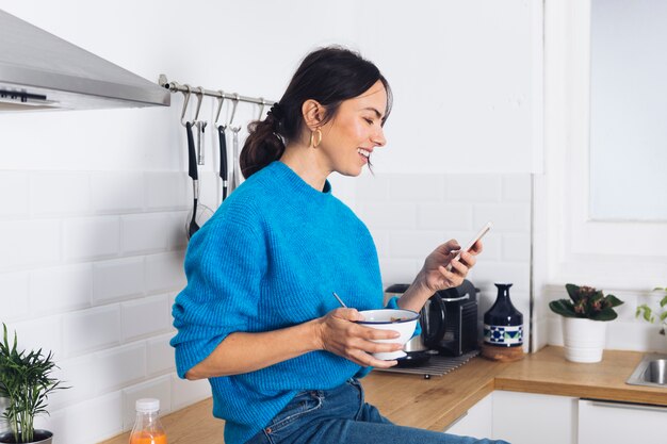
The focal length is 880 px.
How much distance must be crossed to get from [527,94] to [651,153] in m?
0.50

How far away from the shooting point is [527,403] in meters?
2.73

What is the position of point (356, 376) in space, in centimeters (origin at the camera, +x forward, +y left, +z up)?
(194, -5, -34)

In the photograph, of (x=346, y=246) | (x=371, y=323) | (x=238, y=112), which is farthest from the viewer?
(x=238, y=112)

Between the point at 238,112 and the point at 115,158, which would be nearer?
the point at 115,158

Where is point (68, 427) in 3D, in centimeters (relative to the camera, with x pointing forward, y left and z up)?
(195, 59, -46)

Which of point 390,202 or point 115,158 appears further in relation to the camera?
point 390,202

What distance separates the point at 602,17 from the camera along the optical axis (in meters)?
3.14

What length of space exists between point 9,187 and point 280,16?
4.01 ft

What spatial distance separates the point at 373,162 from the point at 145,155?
1219 millimetres

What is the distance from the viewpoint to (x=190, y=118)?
2318mm

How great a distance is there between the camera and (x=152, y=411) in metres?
1.76

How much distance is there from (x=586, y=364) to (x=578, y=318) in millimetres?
151

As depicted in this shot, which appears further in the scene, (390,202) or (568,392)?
(390,202)

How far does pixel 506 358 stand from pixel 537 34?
111 cm

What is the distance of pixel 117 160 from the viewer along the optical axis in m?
2.07

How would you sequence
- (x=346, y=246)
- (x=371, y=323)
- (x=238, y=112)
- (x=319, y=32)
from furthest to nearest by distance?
(x=319, y=32), (x=238, y=112), (x=346, y=246), (x=371, y=323)

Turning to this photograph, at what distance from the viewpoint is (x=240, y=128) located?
2498 mm

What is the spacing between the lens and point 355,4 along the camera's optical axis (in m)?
3.24

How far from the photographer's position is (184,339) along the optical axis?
158 cm

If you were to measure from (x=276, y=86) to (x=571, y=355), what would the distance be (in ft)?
4.29

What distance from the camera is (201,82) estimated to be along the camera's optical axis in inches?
93.0

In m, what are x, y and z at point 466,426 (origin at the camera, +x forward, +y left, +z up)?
(2.54, -0.38, -0.59)
